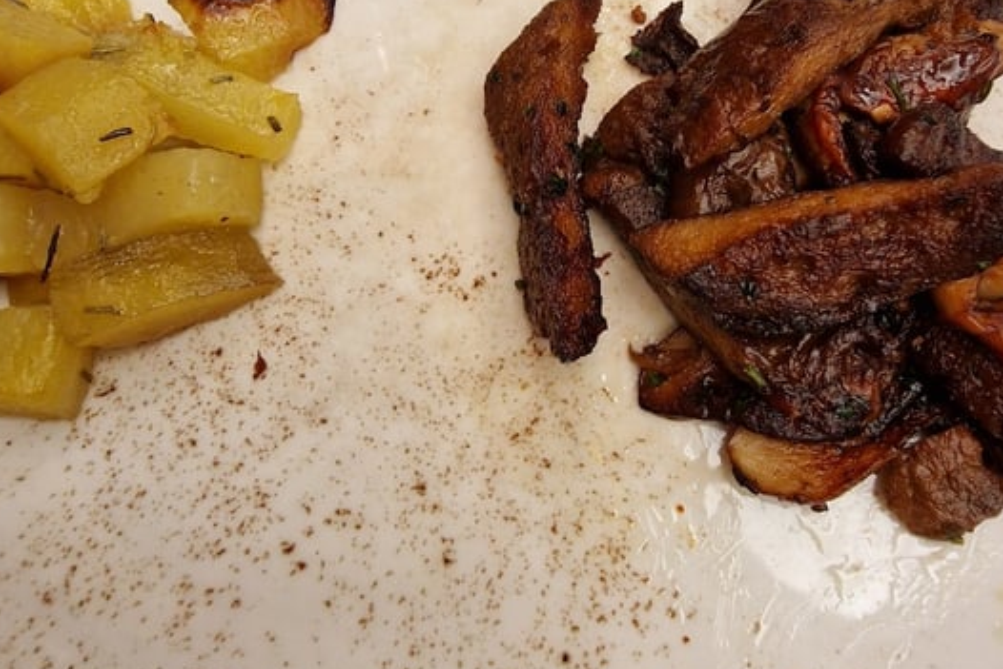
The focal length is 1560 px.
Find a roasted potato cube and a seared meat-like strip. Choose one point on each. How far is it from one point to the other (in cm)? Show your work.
Roasted potato cube: at (159, 286), depth ≈ 29.3 cm
Seared meat-like strip: at (843, 246), depth ≈ 27.7 cm
Offset in the image plane ≈ 12.6 cm
Depth offset = 29.3 - 27.7 = 1.6 cm
Total distance = √(offset in the image plane² + depth offset²) = √(12.6² + 1.6²) = 12.7 cm
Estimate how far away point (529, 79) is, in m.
0.31
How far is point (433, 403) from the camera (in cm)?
29.7
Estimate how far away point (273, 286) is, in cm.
30.7
